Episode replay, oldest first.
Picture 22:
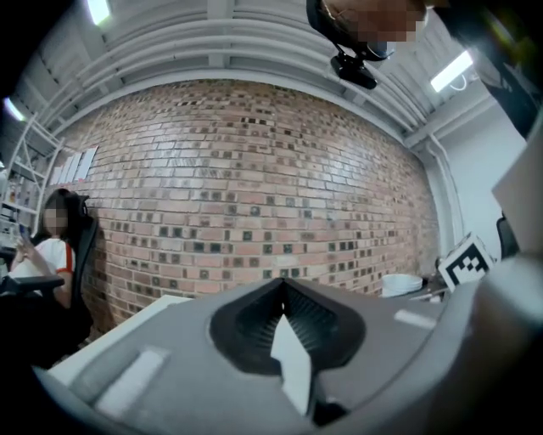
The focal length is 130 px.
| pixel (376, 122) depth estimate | 110.3 centimeters. |
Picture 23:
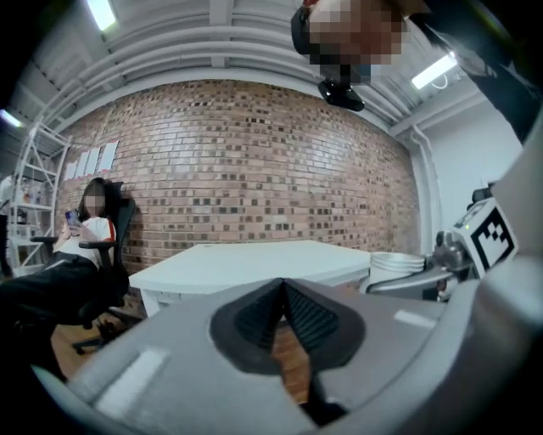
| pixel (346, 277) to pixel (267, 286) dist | 35.8 centimeters. |
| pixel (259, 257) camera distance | 45.7 centimeters. |
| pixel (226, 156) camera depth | 81.0 centimeters. |
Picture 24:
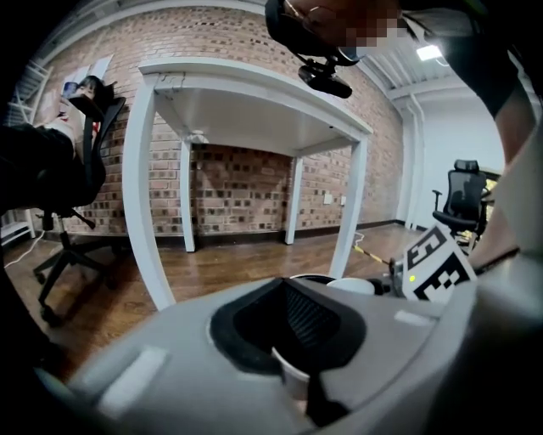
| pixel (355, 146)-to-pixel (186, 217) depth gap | 20.6 centimeters. |
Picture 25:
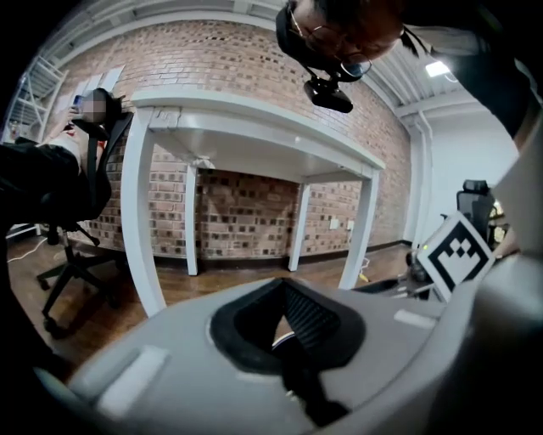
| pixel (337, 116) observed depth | 92.3 centimeters. |
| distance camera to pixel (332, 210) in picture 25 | 104.6 centimeters. |
